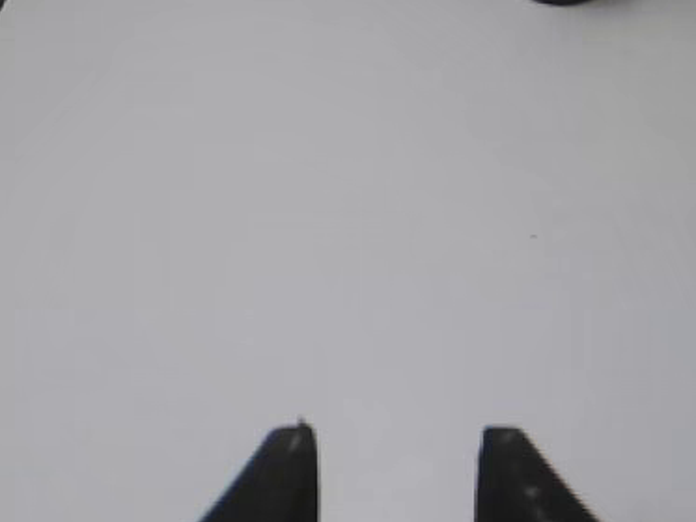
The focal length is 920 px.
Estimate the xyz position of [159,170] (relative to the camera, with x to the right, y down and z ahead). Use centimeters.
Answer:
(-9.4, -4.5, 46.1)

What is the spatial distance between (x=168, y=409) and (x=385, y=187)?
0.148 m

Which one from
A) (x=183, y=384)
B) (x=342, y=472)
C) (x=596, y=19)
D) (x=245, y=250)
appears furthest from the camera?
(x=596, y=19)

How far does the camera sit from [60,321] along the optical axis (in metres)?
0.407

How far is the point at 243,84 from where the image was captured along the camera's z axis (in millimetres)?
498

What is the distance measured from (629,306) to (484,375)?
0.232 feet

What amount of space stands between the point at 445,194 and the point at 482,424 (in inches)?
4.84

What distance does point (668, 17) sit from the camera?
50.3cm

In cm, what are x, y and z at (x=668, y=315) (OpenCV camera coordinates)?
(13.3, 2.3, 37.9)

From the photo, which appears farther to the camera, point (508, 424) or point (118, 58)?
point (118, 58)

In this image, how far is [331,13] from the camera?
0.533 meters

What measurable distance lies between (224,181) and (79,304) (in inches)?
3.62

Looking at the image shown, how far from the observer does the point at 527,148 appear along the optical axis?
44.9cm

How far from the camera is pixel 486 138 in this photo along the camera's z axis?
1.497 ft

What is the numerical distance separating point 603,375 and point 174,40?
312 mm

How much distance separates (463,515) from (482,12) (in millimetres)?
302

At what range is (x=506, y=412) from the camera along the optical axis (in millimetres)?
358

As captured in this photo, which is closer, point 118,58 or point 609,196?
point 609,196

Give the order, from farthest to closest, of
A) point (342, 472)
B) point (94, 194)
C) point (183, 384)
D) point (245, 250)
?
point (94, 194) → point (245, 250) → point (183, 384) → point (342, 472)

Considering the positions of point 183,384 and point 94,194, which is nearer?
point 183,384

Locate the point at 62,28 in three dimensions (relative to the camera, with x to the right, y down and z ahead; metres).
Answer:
(-0.167, -0.136, 0.544)

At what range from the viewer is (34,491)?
1.170ft

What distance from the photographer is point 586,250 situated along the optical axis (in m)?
0.405
